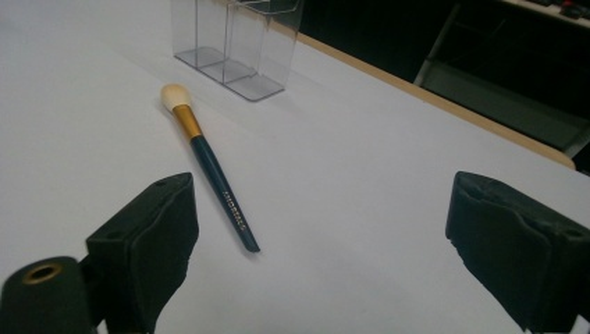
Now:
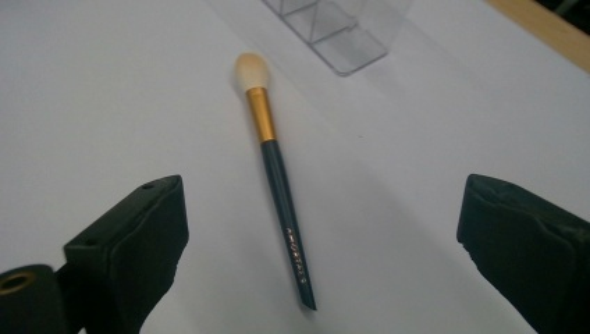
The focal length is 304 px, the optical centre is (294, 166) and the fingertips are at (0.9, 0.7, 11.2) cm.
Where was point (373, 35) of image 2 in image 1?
[271, 79]
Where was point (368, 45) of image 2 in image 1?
[268, 84]
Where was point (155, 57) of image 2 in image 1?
[81, 91]
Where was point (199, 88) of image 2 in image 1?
[127, 111]
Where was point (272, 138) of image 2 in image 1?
[200, 135]
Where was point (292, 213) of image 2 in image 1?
[226, 184]
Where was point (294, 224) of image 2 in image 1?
[228, 190]
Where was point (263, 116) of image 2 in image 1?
[190, 122]
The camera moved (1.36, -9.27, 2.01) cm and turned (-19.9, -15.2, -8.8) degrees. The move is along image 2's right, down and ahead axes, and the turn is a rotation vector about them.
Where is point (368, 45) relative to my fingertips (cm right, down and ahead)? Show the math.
Match in image 1: (268, 84)
Lens distortion: small
Without the rotation = (268, 84) rotated by (19.9, 15.2, 8.8) degrees = (378, -47)
Parallax in y = -47 - 45 = -92 px
Pixels from centre = -47 - 166 = -213 px
Depth = (focal length * move down - pixels from centre * move ahead) / parallax = (304 * (-9.27) - (-213) * 2.01) / (-92) = (-2818.08 - (-428.13)) / (-92) = -2389.95 / (-92) = 26.0 cm
Right of the camera: about 6.3 cm
Down from the camera: about -10.5 cm
Offset = (right, down, depth) - fingertips = (6.3, -10.5, 26.0) - (0.9, 0.7, 11.2) = (5.4, -11.2, 14.8) cm
Is that point where the fingertips would close? no
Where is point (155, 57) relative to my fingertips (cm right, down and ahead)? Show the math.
Match in image 1: (81, 91)
Lens distortion: small
Without the rotation = (81, 91) rotated by (19.9, 15.2, 8.8) degrees = (182, -45)
Parallax in y = -45 - 57 = -102 px
Pixels from centre = -45 - 166 = -211 px
Depth = (focal length * move down - pixels from centre * move ahead) / parallax = (304 * (-9.27) - (-211) * 2.01) / (-102) = (-2818.08 - (-424.11)) / (-102) = -2393.97 / (-102) = 23.5 cm
Right of the camera: about -10.9 cm
Down from the camera: about -8.5 cm
Offset = (right, down, depth) - fingertips = (-10.9, -8.5, 23.5) - (0.9, 0.7, 11.2) = (-11.8, -9.2, 12.3) cm
Is that point where the fingertips would close? no
